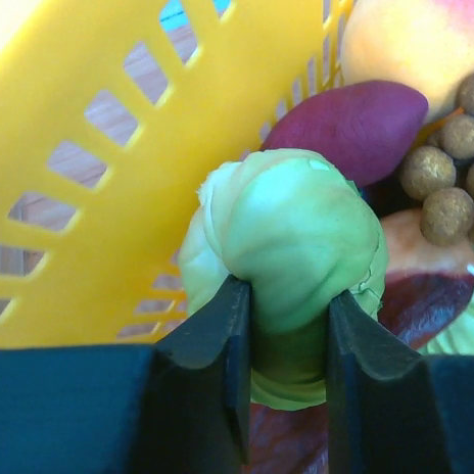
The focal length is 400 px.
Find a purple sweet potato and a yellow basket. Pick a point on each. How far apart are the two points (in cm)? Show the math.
Purple sweet potato: at (362, 126), depth ≈ 17.5 cm
Yellow basket: at (87, 277), depth ≈ 13.7 cm
Gap in the image plane ≈ 11.9 cm
Depth gap = 17.5 − 13.7 = 3.8 cm
Distance = √(gap in the image plane² + depth gap²) = √(11.9² + 3.8²) = 12.5 cm
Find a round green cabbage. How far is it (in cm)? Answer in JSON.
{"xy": [280, 223], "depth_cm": 11.3}
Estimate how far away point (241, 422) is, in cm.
8.5
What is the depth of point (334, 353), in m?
0.094
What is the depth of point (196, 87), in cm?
13.3
